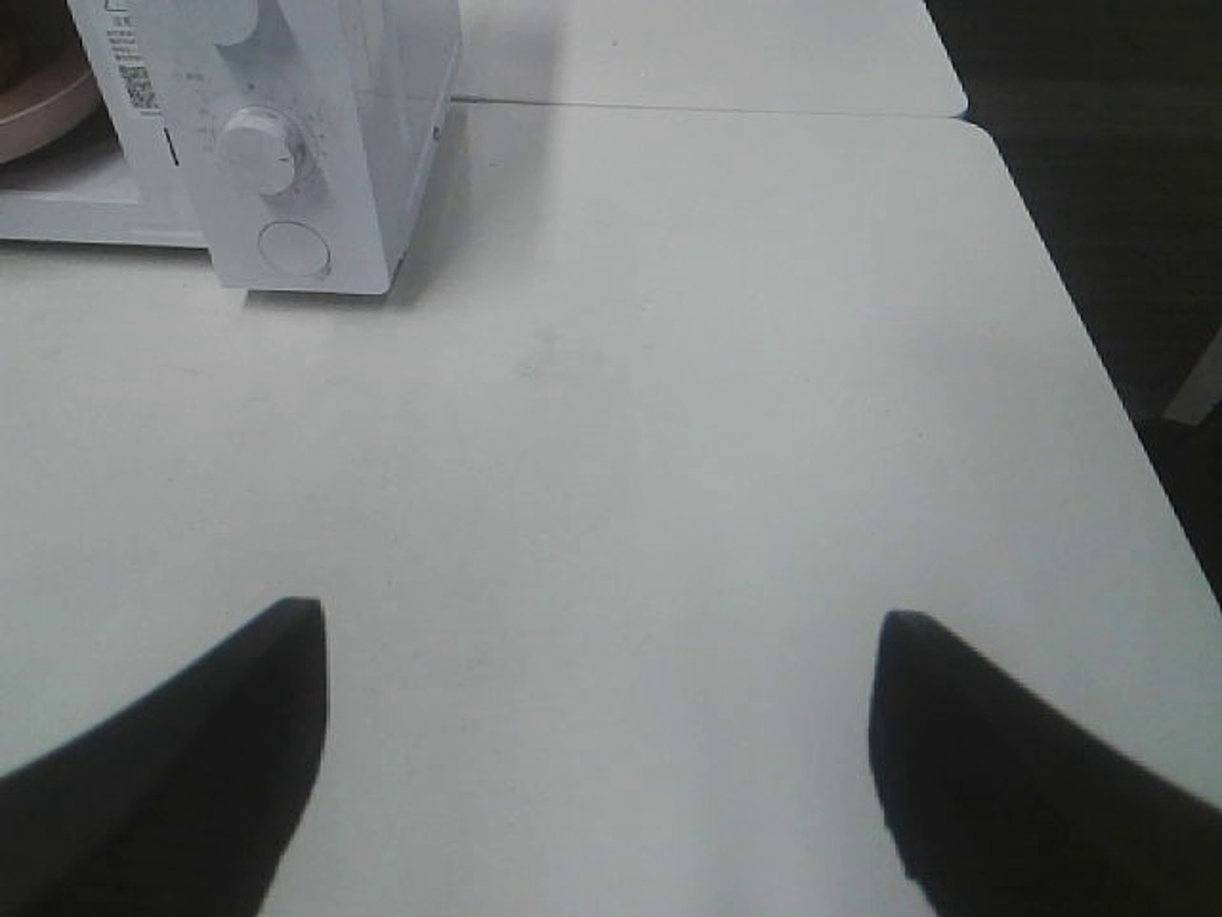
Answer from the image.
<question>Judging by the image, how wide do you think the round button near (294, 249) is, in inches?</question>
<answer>Close to 1.4 inches.</answer>
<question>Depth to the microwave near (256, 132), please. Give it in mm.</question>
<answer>439 millimeters or so.</answer>
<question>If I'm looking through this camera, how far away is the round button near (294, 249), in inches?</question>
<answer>I'd estimate 19.8 inches.</answer>
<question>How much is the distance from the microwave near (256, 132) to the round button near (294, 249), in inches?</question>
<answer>I get 3.0 inches.</answer>
